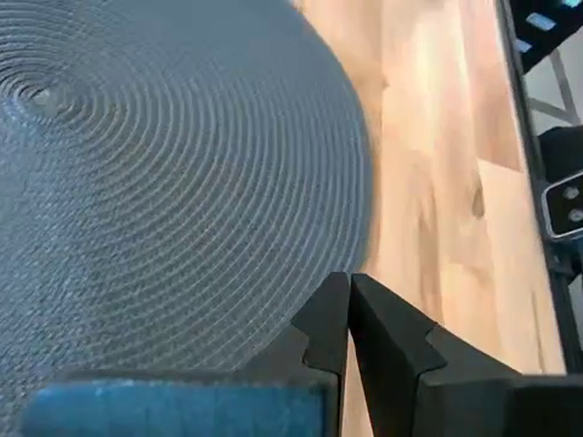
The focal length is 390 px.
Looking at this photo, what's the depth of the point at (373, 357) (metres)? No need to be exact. Estimated at 0.08 m.
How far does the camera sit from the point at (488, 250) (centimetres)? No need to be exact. The point at (488, 250) sits about 27 cm away.
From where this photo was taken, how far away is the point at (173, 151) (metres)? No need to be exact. It's 0.22 m away.
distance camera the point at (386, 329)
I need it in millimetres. That's 70 mm.
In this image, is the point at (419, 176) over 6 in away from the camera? yes
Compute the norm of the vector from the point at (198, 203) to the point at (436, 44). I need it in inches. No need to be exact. ~11 in
